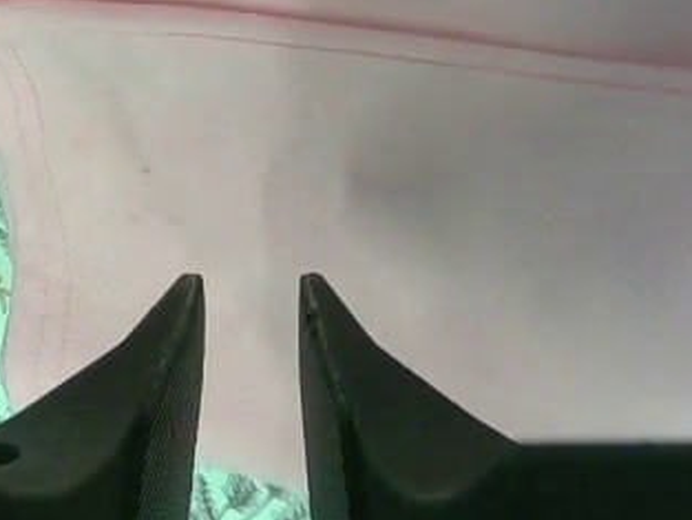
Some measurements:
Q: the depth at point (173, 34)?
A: 17.9 centimeters
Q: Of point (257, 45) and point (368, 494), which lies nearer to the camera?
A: Point (368, 494)
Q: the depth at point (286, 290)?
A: 20.1 centimeters
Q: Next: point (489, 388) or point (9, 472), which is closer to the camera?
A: Point (9, 472)
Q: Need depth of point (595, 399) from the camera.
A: 18.2 centimeters
